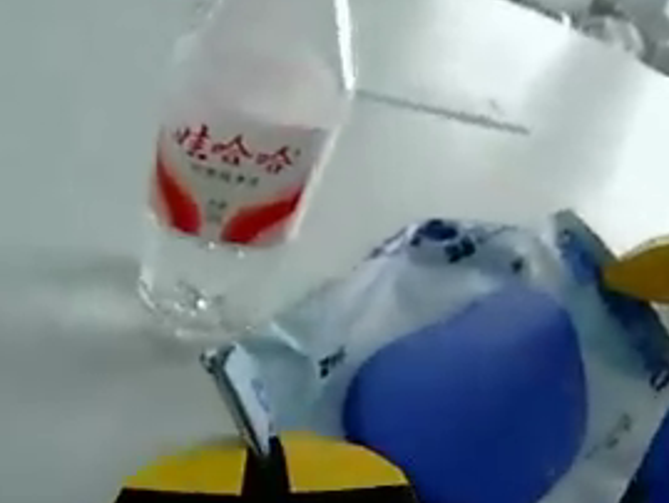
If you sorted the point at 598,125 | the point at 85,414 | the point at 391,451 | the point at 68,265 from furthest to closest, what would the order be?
the point at 598,125 → the point at 68,265 → the point at 85,414 → the point at 391,451

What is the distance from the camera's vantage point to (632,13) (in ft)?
7.20

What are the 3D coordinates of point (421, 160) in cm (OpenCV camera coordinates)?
(6.4, -6.4, 37.5)

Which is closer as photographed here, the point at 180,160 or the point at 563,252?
the point at 180,160

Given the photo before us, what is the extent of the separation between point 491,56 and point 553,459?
1.938 feet

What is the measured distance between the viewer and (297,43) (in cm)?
12.8

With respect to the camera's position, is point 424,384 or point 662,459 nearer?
point 424,384

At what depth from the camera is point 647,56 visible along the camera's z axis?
188.7 cm

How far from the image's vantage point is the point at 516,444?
0.15m

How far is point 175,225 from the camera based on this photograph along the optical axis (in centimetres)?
16.1

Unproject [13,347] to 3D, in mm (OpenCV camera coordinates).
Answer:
(-122, 40, 174)

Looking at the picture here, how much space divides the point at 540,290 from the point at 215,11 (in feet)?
0.53

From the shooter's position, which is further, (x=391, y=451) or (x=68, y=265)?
(x=68, y=265)

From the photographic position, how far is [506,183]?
1.301 feet

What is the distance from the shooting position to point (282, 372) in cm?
13.2

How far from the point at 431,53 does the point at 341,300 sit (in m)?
0.47

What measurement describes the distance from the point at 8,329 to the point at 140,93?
0.20 metres

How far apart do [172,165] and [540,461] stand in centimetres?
15.0

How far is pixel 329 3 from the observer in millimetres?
127

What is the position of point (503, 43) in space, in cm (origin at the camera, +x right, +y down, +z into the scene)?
(25.9, -29.6, 71.0)

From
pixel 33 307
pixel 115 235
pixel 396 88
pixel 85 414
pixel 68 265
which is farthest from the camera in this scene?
pixel 396 88

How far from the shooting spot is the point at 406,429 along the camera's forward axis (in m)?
0.14

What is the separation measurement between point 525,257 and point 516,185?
0.675 ft
